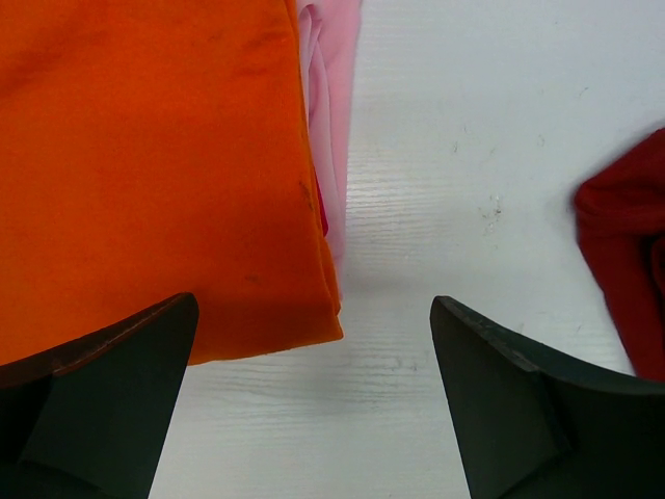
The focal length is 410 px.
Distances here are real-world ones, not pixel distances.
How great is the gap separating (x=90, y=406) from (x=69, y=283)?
0.114m

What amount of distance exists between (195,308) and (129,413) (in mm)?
57

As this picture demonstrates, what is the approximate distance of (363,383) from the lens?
0.800 ft

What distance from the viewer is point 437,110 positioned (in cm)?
23.4

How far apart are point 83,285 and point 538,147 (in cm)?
25.0

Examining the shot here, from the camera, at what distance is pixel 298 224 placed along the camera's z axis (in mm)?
159

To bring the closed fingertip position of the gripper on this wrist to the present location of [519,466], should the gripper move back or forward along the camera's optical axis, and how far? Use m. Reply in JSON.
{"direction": "back", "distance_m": 0.065}

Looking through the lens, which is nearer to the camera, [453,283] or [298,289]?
[298,289]

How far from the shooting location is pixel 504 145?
9.29 inches

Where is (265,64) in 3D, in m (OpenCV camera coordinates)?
(-0.025, -0.076, 0.161)

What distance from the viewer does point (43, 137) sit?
174 mm

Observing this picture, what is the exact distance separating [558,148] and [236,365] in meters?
0.230

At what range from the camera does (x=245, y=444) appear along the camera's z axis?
0.245 metres

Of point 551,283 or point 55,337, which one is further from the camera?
point 551,283

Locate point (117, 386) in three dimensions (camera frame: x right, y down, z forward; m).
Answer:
(-0.049, 0.031, 0.094)

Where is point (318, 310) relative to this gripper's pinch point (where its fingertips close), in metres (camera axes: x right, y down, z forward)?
(0.002, 0.005, 0.015)

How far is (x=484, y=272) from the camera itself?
240 mm

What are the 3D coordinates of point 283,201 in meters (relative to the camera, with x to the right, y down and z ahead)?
(-0.018, -0.021, 0.159)

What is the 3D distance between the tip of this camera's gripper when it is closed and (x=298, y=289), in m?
0.014

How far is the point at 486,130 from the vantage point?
23.5cm

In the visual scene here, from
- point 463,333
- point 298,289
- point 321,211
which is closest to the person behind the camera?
point 463,333

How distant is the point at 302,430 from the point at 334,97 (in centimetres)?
19.6

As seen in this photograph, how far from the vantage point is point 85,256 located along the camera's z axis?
17.4cm

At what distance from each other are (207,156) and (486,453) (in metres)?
0.143

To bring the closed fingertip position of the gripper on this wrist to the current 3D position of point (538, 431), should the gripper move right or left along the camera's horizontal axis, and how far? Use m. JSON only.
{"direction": "right", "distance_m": 0.046}

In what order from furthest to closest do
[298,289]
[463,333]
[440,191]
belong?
[440,191] > [298,289] > [463,333]

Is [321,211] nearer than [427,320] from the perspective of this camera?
Yes
